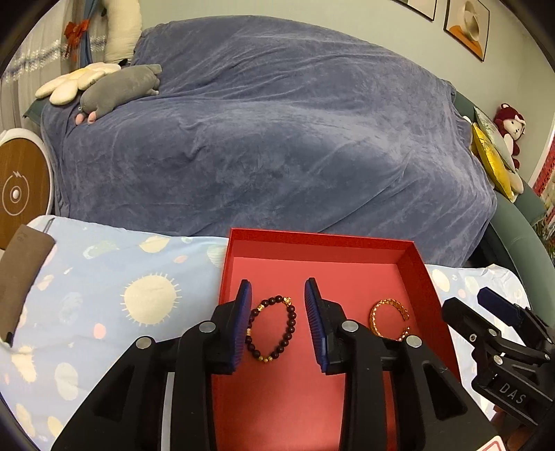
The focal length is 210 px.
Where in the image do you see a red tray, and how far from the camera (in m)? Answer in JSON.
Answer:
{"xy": [322, 239], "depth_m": 0.243}

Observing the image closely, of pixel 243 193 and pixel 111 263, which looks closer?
pixel 111 263

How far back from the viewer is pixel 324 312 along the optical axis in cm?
8.9

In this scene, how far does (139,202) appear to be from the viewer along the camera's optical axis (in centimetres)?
67.1

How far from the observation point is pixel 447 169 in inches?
26.43

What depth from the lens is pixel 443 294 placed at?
0.26 meters

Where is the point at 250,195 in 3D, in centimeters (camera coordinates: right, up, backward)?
(-8.8, 11.9, -66.6)

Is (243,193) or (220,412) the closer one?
(220,412)

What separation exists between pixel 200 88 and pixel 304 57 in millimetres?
498

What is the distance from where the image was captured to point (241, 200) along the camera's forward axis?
0.67m

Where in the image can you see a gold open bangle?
(388, 305)

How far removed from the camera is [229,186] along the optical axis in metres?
0.65

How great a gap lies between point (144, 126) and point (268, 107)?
450 millimetres

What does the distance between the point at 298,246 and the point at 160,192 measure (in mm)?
619

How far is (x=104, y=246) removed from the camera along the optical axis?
0.23m

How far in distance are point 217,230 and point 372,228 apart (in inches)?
21.49

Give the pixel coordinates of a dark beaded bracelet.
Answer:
(291,322)

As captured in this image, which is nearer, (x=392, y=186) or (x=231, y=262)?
(x=231, y=262)

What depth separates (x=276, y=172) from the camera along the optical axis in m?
0.63

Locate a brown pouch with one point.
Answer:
(20, 271)

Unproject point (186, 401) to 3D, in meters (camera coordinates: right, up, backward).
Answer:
(-0.026, -0.048, -0.043)

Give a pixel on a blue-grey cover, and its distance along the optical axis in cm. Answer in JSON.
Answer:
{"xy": [277, 138], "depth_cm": 58.9}
